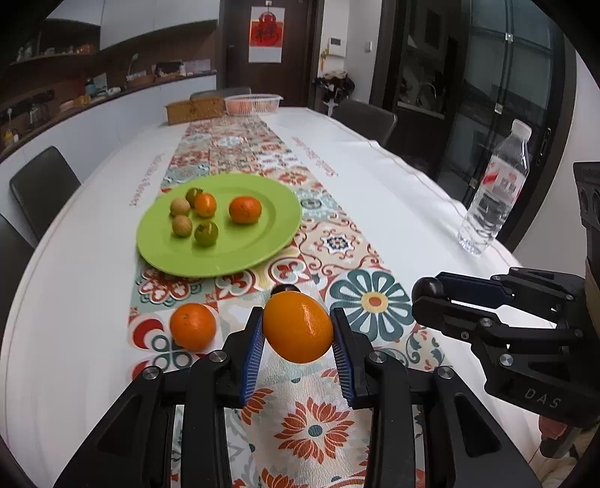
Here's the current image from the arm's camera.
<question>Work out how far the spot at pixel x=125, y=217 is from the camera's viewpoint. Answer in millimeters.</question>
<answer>293 millimeters</answer>
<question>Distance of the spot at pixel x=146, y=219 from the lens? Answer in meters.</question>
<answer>0.258 meters</answer>
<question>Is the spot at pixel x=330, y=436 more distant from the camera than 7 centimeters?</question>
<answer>yes</answer>
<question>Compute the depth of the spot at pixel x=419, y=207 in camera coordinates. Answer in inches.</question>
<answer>14.4 inches</answer>
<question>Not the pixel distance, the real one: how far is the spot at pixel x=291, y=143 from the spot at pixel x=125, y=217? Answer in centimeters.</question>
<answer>43.0 centimeters</answer>
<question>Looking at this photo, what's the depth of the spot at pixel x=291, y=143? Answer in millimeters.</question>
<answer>546 millimeters</answer>
